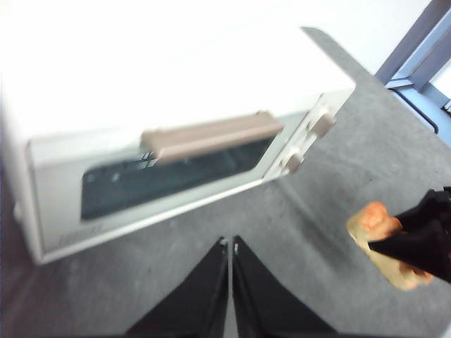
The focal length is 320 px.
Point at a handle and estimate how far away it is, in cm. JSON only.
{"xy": [211, 135], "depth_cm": 26.7}
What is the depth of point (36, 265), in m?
0.34
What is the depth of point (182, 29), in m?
0.33
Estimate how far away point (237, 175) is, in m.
0.43
